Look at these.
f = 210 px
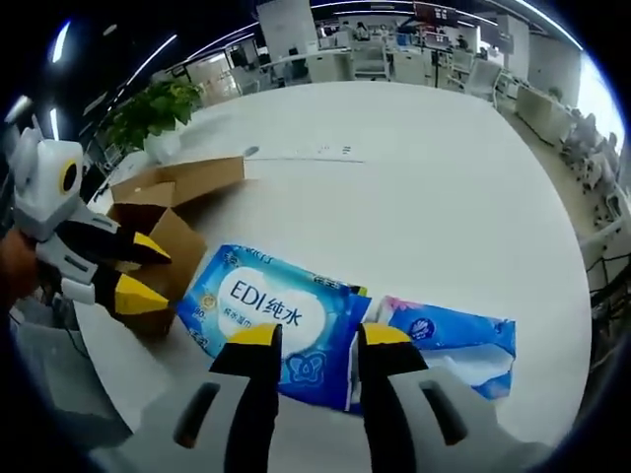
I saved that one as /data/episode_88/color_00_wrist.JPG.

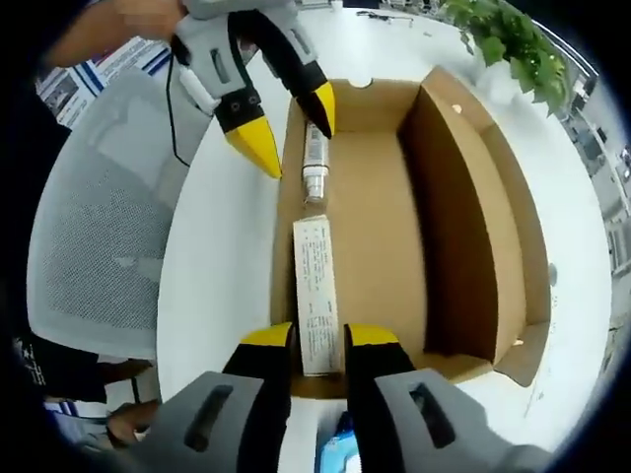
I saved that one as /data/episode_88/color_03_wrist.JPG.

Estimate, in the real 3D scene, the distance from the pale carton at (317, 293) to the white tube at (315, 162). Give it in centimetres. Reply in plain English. It comes to 14.3 centimeters.
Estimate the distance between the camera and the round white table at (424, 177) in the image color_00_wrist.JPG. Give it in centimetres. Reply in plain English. That's 27.8 centimeters.
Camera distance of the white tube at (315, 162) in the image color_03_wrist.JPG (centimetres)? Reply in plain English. Maybe 21.9 centimeters.
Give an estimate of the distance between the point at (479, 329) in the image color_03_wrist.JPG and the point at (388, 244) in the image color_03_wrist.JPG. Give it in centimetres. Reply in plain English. About 12.6 centimeters.
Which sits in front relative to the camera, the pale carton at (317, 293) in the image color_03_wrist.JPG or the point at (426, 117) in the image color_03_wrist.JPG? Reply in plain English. The pale carton at (317, 293) in the image color_03_wrist.JPG is closest.
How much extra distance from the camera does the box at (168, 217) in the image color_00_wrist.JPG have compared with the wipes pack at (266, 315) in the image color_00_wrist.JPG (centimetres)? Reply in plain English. Roughly 3.8 centimeters.
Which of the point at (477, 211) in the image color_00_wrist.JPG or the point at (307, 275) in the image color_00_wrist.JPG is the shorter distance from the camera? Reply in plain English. Going with the point at (307, 275) in the image color_00_wrist.JPG.
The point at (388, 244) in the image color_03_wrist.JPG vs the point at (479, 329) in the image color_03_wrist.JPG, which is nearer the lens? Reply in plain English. the point at (479, 329) in the image color_03_wrist.JPG
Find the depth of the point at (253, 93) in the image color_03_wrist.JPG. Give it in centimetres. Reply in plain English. 10.0 centimeters, roughly.
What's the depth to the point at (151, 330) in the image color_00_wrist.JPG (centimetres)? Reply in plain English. The camera is 18.2 centimeters from the point at (151, 330) in the image color_00_wrist.JPG.
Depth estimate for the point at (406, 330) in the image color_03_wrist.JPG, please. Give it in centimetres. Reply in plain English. 17.6 centimeters.
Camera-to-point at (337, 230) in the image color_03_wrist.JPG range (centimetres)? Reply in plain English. I'd say 21.9 centimeters.
